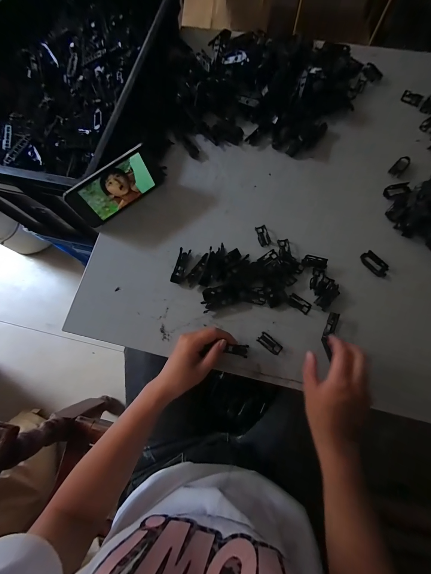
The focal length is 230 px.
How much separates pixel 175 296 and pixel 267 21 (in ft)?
4.995

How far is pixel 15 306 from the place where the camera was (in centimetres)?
111.3

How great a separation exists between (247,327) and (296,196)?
0.277 meters

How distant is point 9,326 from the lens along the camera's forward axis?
1099 millimetres

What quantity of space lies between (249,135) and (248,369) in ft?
1.527

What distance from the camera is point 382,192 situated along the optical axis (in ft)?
1.478

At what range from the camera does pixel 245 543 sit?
22.2 centimetres

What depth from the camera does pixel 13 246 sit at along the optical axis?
1.008 metres

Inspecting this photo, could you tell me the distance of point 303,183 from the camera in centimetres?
46.9

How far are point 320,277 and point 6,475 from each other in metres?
0.926

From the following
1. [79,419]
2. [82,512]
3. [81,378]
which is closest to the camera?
[82,512]

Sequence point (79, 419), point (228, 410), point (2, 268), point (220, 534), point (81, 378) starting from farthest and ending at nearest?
point (2, 268) > point (81, 378) > point (79, 419) > point (228, 410) > point (220, 534)

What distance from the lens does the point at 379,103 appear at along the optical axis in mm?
509

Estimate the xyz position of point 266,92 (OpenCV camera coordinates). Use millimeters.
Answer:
(103, -393, 472)

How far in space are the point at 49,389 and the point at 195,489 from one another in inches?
34.14

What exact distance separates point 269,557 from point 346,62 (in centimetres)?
84.5

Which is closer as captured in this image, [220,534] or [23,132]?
[220,534]

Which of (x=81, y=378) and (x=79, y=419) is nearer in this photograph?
(x=79, y=419)

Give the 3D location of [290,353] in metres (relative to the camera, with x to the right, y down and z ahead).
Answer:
(0.121, 0.108, 0.380)

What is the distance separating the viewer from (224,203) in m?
0.458

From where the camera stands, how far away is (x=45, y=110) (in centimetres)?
50.2

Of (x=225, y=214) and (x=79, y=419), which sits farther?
(x=79, y=419)

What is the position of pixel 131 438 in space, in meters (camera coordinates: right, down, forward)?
(-0.112, 0.201, 0.311)
